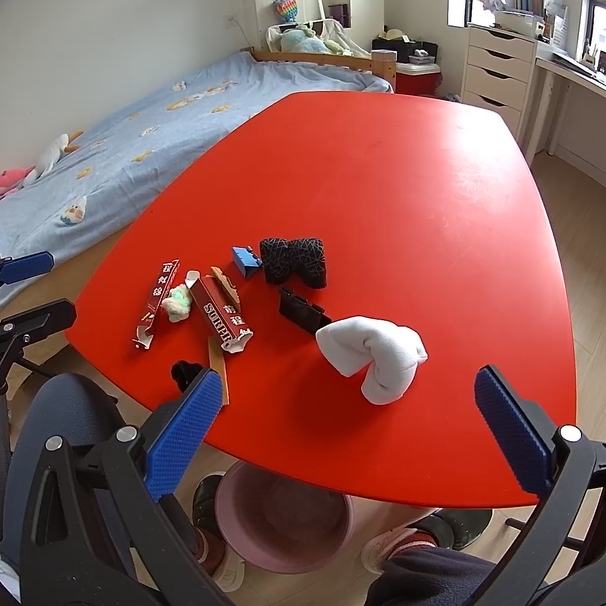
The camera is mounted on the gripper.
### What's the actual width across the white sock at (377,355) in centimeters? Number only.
5.6

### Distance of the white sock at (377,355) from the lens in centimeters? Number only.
17.3

